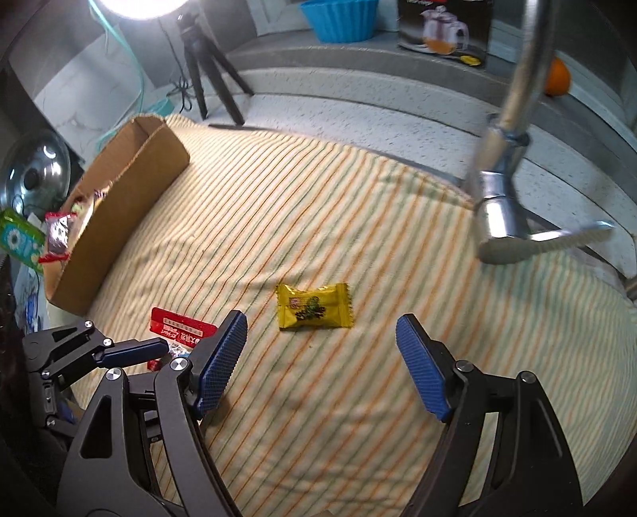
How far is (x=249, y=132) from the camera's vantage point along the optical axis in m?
0.279

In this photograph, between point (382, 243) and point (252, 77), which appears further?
point (252, 77)

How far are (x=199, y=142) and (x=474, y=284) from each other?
1.126 ft

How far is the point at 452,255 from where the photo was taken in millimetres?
152

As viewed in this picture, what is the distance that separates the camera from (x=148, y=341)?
0.135 meters

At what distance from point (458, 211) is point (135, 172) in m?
0.303

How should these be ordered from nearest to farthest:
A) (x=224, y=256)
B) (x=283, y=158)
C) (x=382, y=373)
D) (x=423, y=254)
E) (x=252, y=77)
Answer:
(x=382, y=373) < (x=423, y=254) < (x=224, y=256) < (x=283, y=158) < (x=252, y=77)

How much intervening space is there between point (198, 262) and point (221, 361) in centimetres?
13.0

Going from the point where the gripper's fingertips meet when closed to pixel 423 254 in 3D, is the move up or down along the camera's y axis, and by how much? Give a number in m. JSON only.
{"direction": "up", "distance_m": 0.034}

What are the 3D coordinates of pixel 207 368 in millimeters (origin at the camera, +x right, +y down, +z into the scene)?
(-39, 40, 71)

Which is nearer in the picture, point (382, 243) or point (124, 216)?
point (382, 243)

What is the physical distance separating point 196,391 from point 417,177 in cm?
20.0

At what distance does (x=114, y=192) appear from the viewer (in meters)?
0.178

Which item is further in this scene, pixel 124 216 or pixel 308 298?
pixel 124 216

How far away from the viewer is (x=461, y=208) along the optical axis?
0.165m

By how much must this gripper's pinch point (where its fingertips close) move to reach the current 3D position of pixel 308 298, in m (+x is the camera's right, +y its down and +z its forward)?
(-0.008, -0.007, 0.020)

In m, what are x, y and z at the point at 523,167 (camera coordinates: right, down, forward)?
(0.253, -0.105, 0.213)

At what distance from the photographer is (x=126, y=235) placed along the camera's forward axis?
218 millimetres

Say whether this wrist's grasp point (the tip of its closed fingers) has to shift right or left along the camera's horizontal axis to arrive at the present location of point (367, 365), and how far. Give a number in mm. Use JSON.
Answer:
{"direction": "right", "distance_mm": 28}

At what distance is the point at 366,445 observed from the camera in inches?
4.45

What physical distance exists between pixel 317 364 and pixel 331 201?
122 mm

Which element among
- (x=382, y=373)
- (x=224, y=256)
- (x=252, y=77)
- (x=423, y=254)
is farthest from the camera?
(x=252, y=77)

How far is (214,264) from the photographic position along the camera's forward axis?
0.603 feet

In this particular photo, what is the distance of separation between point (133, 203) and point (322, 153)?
0.694 ft

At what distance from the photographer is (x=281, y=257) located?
17.6cm

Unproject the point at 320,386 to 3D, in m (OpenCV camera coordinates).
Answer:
(0.000, 0.083, 0.134)

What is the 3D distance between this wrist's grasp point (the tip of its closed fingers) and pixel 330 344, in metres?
0.027
